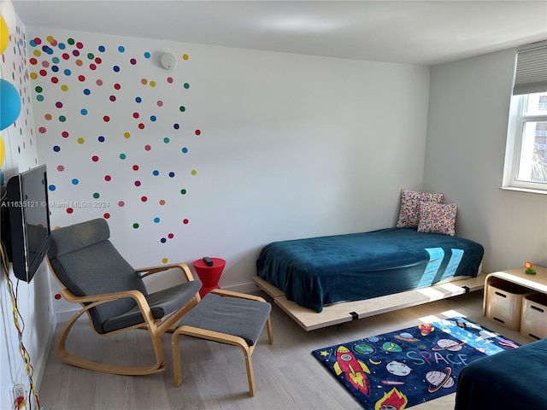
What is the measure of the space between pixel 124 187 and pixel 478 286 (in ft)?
11.4

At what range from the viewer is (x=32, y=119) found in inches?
115

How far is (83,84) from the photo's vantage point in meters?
3.07

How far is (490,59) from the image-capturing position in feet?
12.4

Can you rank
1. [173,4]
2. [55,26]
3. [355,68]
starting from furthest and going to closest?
[355,68] > [55,26] > [173,4]

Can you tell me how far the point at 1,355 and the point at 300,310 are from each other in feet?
6.59

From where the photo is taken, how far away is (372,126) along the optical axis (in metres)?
4.29

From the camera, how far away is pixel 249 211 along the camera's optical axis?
3.78 meters

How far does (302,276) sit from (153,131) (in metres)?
1.81

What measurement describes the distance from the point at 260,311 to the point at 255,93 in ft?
6.87

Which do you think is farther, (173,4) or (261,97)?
(261,97)

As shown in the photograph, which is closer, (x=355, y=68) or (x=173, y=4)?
(x=173, y=4)

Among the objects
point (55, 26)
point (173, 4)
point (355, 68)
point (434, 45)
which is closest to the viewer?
point (173, 4)

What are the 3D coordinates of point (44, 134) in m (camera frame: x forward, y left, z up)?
(3.00, 1.84, 0.57)

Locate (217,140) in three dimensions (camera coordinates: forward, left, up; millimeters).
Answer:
(3562, 533, 614)

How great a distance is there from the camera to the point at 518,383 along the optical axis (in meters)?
1.68

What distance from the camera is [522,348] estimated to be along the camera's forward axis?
2.00 meters

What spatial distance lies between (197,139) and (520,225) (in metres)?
3.19

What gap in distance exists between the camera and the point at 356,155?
4254 millimetres

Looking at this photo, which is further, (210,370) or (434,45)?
(434,45)

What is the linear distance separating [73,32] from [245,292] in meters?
2.77

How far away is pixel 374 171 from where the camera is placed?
4387mm

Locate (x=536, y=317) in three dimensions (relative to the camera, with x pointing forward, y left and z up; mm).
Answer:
(2990, -2100, -898)
